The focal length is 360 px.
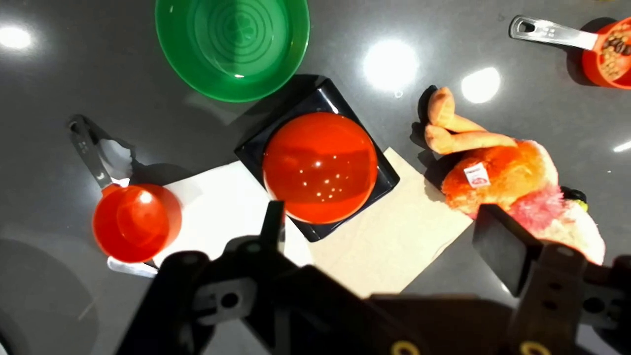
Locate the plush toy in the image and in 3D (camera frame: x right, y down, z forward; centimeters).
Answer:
[503,170], at (16.3, -0.7, 31.6)

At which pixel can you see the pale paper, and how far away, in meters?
(365, 252), 0.408 meters

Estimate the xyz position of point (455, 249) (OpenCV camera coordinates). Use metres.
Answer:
(0.160, 0.082, 0.415)

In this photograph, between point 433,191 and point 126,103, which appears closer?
point 126,103

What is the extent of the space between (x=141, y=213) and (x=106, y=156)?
65mm

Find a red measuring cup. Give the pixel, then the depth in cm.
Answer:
(138,221), 36.9 cm

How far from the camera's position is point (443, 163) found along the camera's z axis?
1.241 ft

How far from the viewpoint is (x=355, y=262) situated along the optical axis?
0.412 meters

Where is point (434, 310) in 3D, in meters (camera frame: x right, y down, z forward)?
(0.030, 0.033, 0.092)

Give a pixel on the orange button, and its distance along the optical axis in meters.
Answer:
(320, 168), 0.258 meters

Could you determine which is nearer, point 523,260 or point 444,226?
point 523,260

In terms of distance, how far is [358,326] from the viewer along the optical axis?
7.5cm

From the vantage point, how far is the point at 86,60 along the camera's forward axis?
1.084 ft

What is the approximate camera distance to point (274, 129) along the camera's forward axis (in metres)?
0.282

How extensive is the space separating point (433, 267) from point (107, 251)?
343 mm

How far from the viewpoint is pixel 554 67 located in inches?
13.98

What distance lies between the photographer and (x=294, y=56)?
0.311m

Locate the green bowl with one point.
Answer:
[233, 47]

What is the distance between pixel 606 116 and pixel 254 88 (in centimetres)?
35.9

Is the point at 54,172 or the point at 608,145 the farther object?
the point at 608,145

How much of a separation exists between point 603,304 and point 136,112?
0.366 metres

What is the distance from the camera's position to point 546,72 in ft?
1.168
